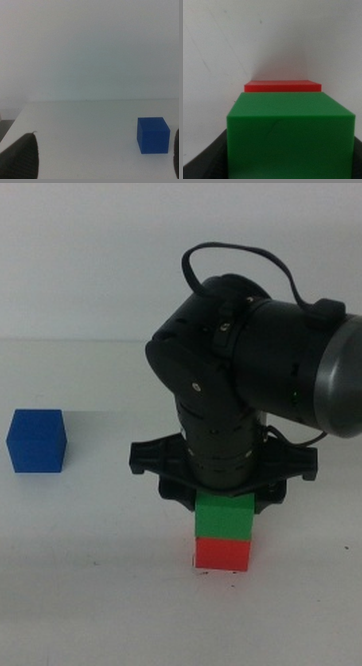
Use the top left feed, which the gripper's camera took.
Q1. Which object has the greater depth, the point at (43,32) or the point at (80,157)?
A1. the point at (43,32)

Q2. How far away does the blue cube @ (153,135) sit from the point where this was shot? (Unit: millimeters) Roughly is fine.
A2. about 409 mm

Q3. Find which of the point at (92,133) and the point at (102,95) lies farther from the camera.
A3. the point at (102,95)

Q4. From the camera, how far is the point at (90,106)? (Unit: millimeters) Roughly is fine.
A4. about 622 mm

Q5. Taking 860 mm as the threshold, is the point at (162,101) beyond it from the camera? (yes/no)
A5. no

